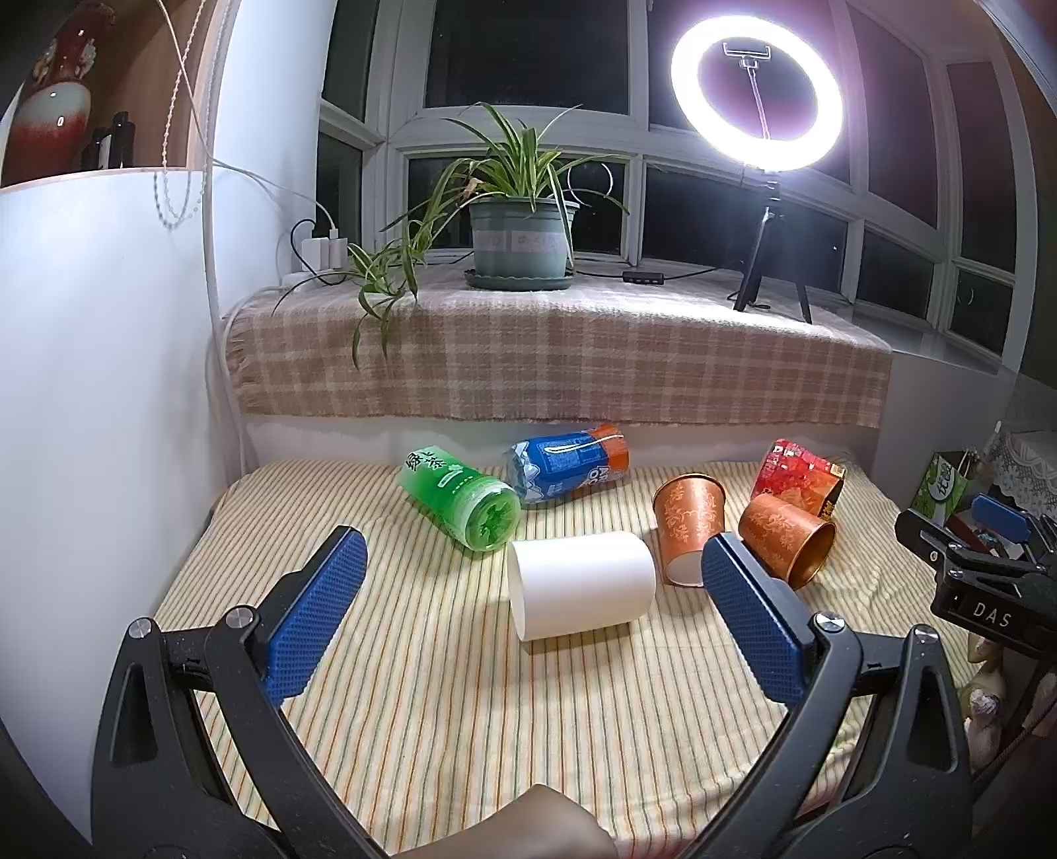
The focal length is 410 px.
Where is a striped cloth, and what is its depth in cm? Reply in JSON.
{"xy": [427, 714], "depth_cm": 20.8}
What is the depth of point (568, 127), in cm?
90.9
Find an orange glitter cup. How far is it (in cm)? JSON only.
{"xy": [688, 505], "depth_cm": 32.9}
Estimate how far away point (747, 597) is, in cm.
7.8
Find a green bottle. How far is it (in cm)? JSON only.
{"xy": [475, 505], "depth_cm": 32.7}
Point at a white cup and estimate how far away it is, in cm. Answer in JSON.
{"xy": [567, 585], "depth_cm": 24.6}
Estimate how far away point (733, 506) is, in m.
0.42
